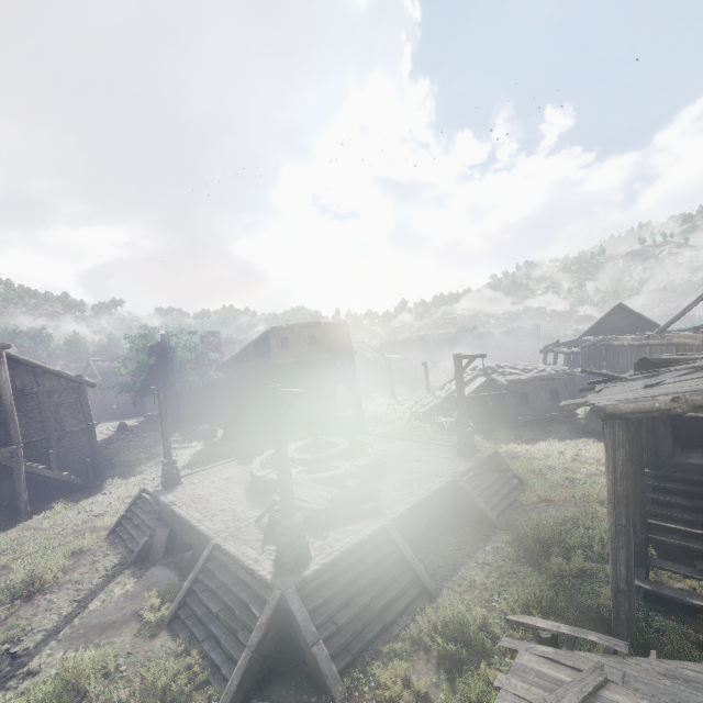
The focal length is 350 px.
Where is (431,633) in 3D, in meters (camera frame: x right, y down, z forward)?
(1.77, 6.27, 7.83)

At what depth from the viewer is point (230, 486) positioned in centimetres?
1586

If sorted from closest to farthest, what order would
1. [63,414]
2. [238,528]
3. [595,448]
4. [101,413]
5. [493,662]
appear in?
[493,662] → [238,528] → [595,448] → [63,414] → [101,413]

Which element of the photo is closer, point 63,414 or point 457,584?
point 457,584

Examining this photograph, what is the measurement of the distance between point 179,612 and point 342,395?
138 ft

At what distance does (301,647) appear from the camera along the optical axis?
25.9 ft

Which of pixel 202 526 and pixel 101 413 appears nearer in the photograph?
pixel 202 526

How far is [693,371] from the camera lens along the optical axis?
8398 mm

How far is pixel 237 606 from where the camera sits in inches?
351

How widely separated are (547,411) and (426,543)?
61.5 feet

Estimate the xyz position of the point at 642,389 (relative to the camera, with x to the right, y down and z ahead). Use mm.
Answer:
(6632, 865, 8023)

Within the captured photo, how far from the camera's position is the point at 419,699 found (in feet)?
23.2

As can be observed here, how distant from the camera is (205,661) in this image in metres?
8.42

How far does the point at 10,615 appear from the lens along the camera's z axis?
10891mm

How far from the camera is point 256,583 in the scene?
9023mm

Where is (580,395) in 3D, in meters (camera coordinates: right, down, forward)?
(22.23, 4.32, 34.12)

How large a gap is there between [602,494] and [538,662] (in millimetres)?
10460

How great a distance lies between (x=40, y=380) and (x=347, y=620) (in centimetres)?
2403

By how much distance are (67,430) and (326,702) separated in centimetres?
2365

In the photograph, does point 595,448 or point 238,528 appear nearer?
point 238,528

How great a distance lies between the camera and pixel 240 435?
107 feet

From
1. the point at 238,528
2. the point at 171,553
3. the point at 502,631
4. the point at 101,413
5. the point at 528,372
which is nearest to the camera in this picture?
the point at 502,631

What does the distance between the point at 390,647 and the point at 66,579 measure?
38.7 feet
